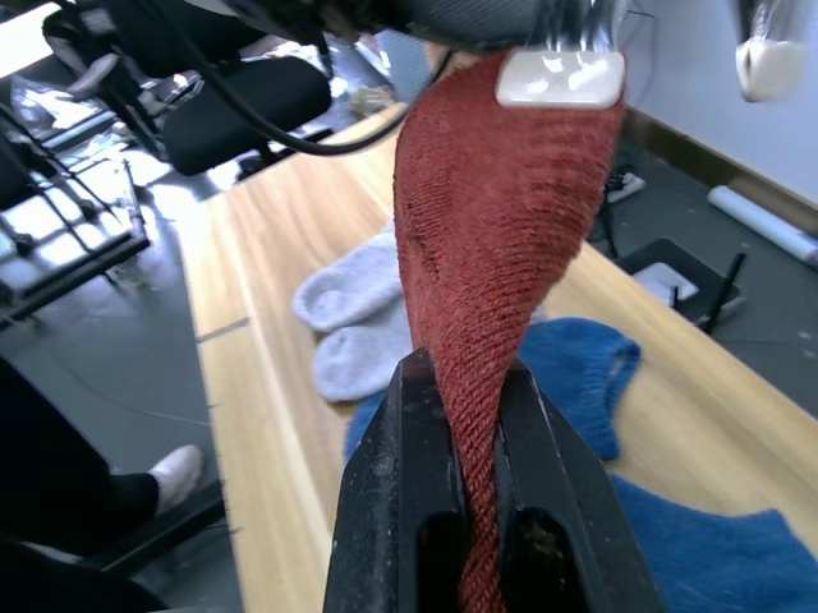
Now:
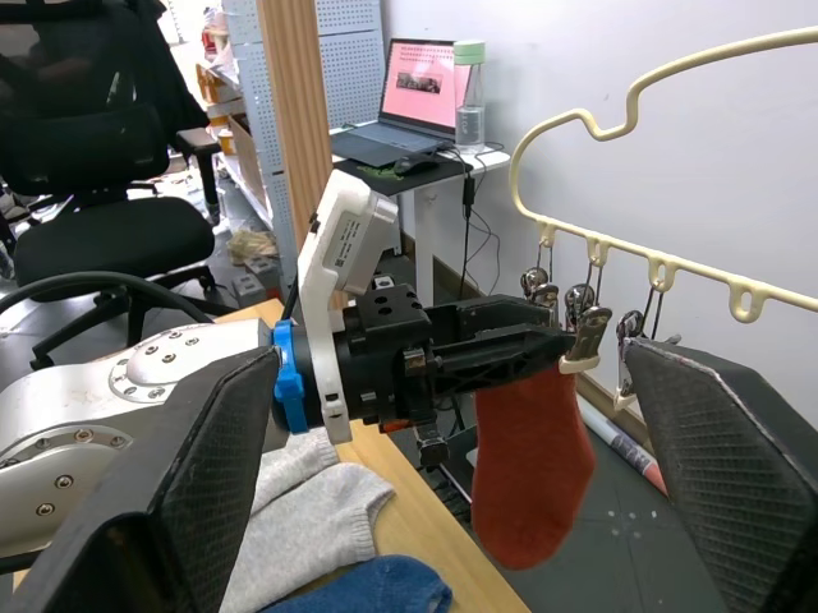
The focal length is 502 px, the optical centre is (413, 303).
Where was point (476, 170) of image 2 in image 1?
out of view
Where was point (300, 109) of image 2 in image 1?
out of view
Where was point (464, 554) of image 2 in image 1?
[650, 315]
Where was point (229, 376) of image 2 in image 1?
on the gripper
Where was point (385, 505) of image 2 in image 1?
hidden
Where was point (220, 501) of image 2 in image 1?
on the gripper
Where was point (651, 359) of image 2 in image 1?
on the gripper
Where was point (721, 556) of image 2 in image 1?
on the gripper
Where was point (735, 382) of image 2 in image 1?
on the gripper
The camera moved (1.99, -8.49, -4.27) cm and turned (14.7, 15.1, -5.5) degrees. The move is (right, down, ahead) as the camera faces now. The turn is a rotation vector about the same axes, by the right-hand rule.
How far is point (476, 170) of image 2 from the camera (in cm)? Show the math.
Same point in image 1: out of view, so can't triangulate
Depth by eye ≈ 118.0 cm
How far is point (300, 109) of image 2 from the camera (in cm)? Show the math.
Same point in image 1: out of view, so can't triangulate
Depth by eye ≈ 46.3 cm
